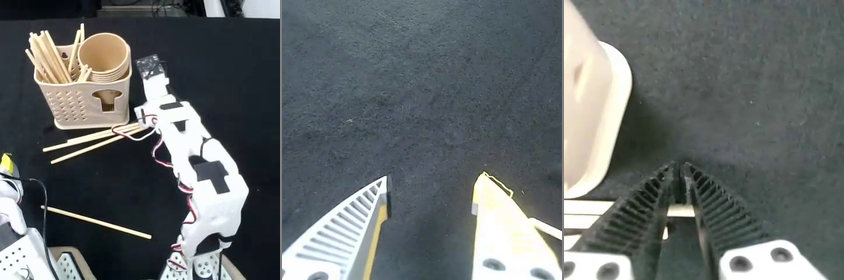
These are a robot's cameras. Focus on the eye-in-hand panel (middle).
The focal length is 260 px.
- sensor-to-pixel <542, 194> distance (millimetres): 199
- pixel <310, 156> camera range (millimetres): 177
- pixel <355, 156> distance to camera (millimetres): 183
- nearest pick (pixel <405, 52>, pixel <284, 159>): pixel <284, 159>
